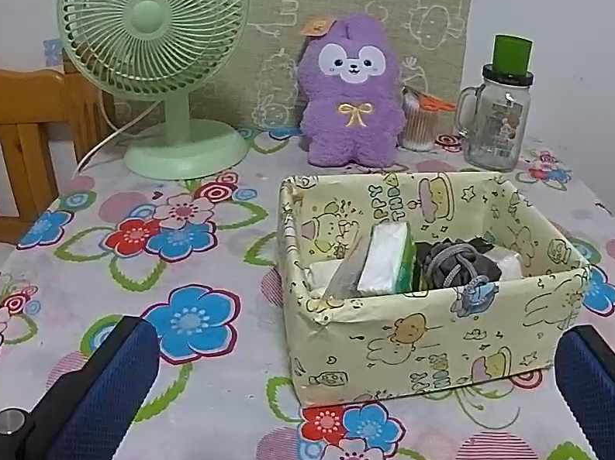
If the robot picked up the green lid, would it need to carry it left or right to reach the purple plush toy?
Answer:
left
Can you tell me if the purple plush toy is narrow enough for a gripper that opens to 0.07 m? Write 1 for yes and 0 for no.
Answer:
0
